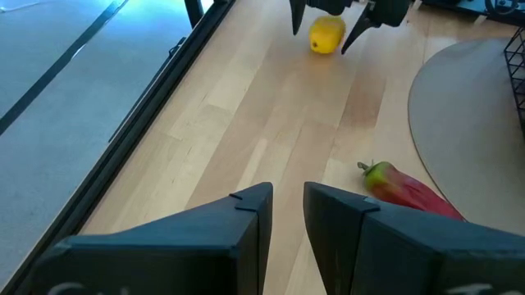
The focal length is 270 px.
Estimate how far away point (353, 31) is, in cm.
38.1
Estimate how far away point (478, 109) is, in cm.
38.5
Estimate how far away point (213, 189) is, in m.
0.33
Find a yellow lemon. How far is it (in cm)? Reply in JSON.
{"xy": [329, 27], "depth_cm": 39.7}
